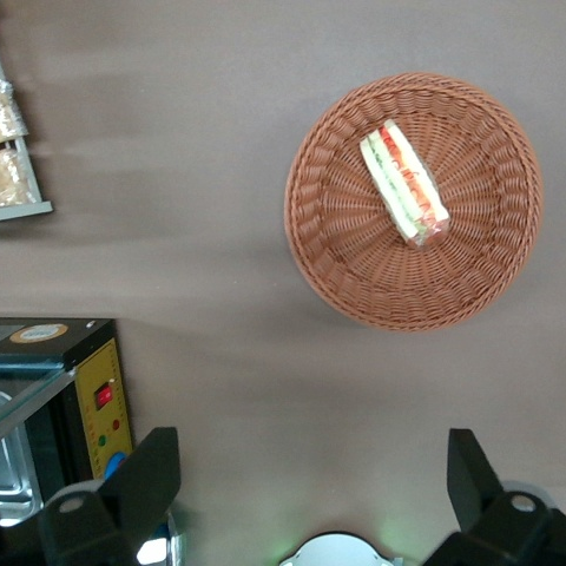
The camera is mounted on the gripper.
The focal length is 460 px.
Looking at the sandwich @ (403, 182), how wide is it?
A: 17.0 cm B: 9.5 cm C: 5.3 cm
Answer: C
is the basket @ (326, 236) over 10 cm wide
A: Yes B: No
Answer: A
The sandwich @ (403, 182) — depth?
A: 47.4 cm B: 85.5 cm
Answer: A
